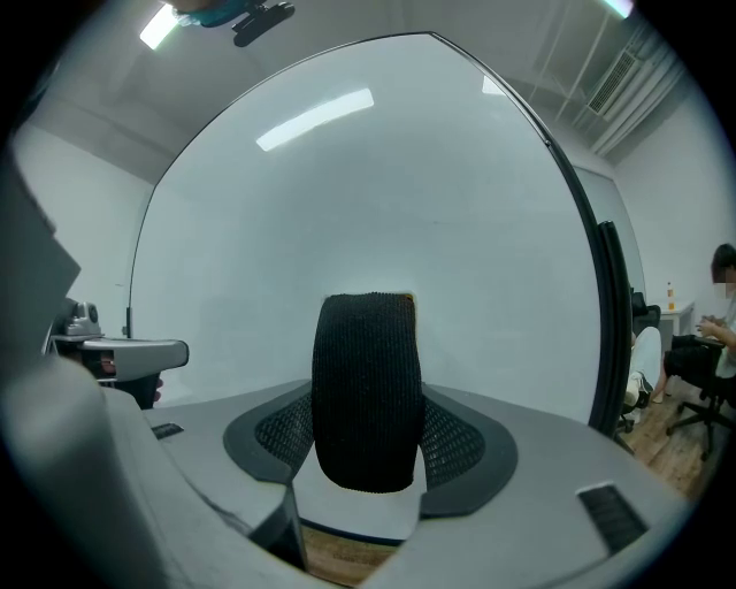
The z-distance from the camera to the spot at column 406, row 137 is 87.0 cm.
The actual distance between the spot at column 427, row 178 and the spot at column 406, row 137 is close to 42.5 cm.
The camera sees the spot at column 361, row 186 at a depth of 81.9 cm.
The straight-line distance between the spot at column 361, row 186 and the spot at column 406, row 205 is 26.6 cm.
